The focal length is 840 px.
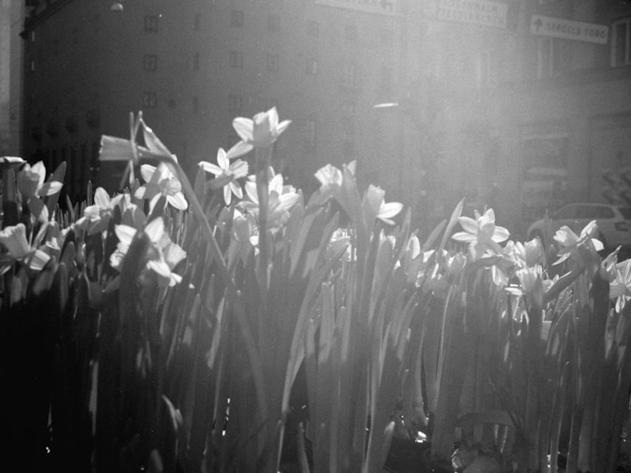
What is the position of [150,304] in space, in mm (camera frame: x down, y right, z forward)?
(75, -180, 916)

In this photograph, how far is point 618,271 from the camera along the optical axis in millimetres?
1293

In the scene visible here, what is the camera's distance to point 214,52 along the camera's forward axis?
134 ft

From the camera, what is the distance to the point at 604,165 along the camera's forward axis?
72.8 feet

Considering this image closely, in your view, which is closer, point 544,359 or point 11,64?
point 544,359

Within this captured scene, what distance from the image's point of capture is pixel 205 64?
41100mm

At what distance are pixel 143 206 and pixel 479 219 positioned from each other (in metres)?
0.55

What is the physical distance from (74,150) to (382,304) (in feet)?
152

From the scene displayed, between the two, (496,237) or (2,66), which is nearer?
(496,237)

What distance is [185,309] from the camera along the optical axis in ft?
3.14

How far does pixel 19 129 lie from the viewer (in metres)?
53.8

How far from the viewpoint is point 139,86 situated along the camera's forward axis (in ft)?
132

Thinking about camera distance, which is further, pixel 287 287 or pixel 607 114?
pixel 607 114

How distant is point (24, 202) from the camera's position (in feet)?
4.00

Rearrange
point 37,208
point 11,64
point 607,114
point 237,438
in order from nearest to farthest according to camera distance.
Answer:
1. point 237,438
2. point 37,208
3. point 607,114
4. point 11,64

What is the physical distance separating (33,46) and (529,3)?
45.5 m

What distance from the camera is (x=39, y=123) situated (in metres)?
48.2

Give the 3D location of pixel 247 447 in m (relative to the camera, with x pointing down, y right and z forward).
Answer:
(0.23, -0.07, 0.92)

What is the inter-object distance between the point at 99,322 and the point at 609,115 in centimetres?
2269

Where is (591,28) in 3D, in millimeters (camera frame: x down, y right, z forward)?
(-2979, 3947, 11965)

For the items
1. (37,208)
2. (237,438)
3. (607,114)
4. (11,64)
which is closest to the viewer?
(237,438)

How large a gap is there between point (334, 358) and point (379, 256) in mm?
153

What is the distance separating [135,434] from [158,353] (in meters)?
0.09
